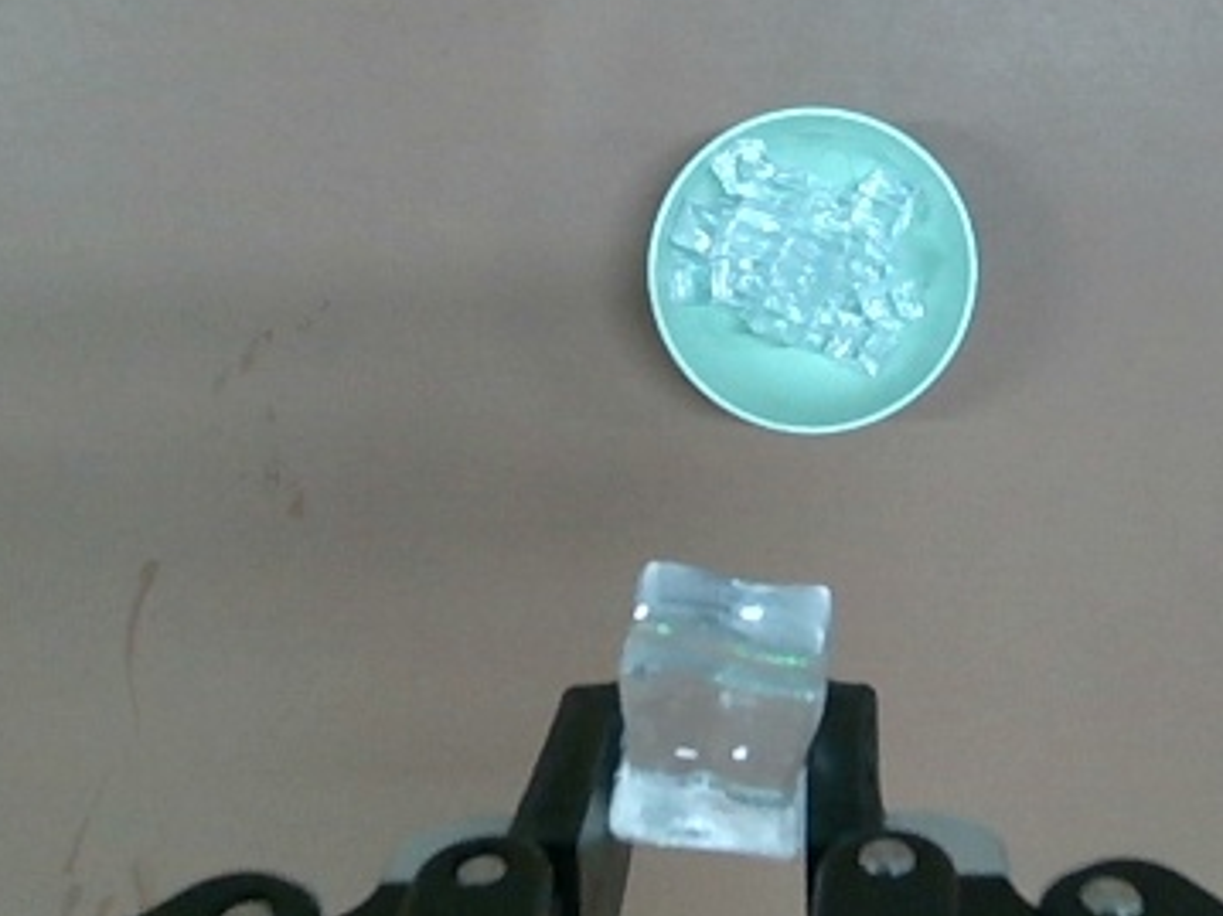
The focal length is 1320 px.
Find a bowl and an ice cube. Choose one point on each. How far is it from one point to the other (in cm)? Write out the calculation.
Bowl: at (781, 389), depth: about 57.0 cm
Ice cube: at (730, 655), depth: about 14.7 cm
Offset in the image plane: about 0.6 cm
Depth offset = 57.0 - 14.7 = 42.3 cm
Distance = sqrt(offset in the image plane^2 + depth offset^2) = sqrt(0.6^2 + 42.3^2) = 42.3 cm
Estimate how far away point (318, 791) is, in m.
0.623
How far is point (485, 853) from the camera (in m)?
0.117
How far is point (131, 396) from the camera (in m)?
0.598
